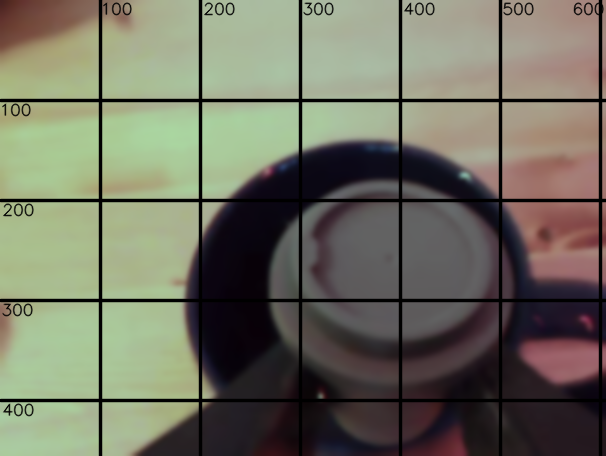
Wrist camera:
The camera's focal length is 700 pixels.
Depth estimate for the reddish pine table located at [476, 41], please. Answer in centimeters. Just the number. 33.9
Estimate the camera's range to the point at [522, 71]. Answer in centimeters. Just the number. 32.5
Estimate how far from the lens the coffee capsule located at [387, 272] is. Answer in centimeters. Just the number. 9.7
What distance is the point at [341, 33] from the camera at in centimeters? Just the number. 35.1
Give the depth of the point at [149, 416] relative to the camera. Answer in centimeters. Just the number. 25.9
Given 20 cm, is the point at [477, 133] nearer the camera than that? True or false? False.
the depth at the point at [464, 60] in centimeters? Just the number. 33.3
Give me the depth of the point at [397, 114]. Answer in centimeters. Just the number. 31.9
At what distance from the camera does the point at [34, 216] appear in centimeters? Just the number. 31.1
